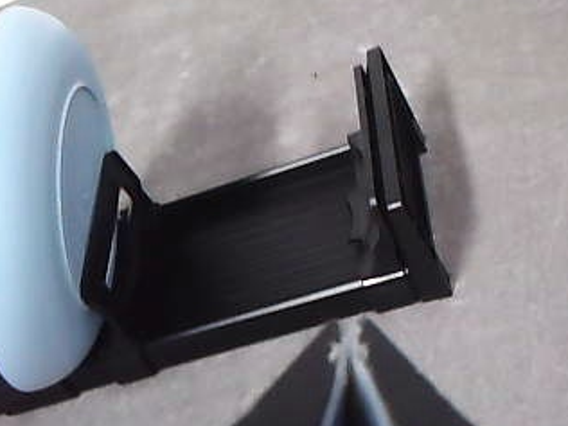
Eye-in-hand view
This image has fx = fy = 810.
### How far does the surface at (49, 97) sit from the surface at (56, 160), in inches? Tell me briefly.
As the crow flies, the surface at (56, 160) to the surface at (49, 97) is 1.1 inches.

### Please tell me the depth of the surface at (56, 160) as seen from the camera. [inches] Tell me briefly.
In camera coordinates, the surface at (56, 160) has a depth of 15.0 inches.

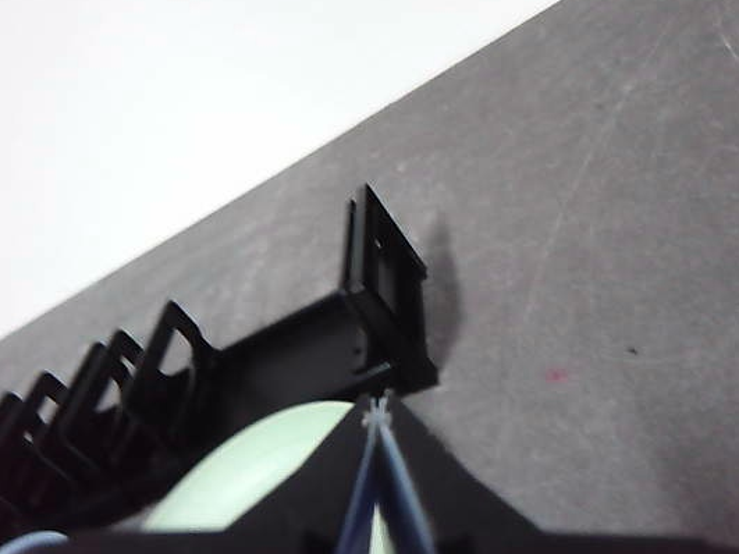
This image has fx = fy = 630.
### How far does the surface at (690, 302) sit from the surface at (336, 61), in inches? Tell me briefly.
As the crow flies, the surface at (336, 61) to the surface at (690, 302) is 22.5 inches.

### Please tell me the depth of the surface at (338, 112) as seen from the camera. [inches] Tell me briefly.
In camera coordinates, the surface at (338, 112) has a depth of 31.2 inches.

